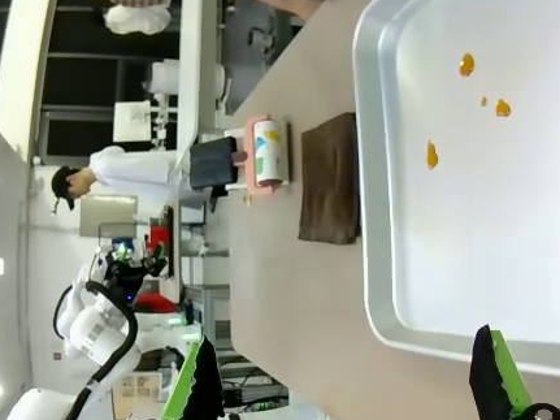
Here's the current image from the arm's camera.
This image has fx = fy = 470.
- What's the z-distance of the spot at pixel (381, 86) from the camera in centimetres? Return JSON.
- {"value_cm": 50}
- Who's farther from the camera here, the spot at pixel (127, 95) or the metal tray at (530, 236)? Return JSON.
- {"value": "spot at pixel (127, 95)"}
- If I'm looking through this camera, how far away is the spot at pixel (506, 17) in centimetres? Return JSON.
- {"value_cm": 32}
